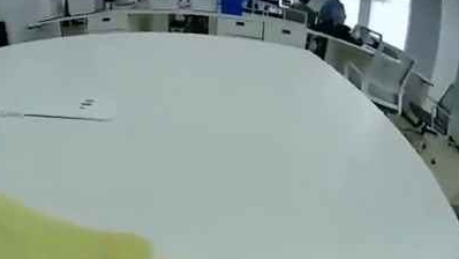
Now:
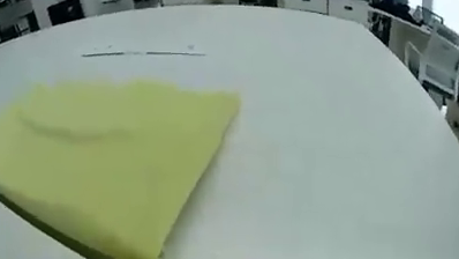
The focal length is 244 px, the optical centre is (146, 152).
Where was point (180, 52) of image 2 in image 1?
[70, 113]
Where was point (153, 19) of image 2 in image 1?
[61, 52]
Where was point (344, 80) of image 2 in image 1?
[322, 155]
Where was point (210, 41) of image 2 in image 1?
[119, 89]
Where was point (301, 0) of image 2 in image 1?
[235, 25]
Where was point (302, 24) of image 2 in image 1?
[245, 57]
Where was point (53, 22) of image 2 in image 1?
out of view
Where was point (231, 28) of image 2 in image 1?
[152, 66]
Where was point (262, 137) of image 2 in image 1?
out of view
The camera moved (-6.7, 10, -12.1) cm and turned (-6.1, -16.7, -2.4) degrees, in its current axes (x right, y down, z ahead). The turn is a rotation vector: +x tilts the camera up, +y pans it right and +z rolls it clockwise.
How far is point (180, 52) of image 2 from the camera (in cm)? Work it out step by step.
In image 1: (70, 113)
Lens distortion: too large to triangulate
Depth by eye: about 41.4 cm
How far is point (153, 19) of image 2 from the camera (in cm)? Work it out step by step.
In image 1: (61, 52)
Lens distortion: too large to triangulate
Depth by eye: about 72.5 cm
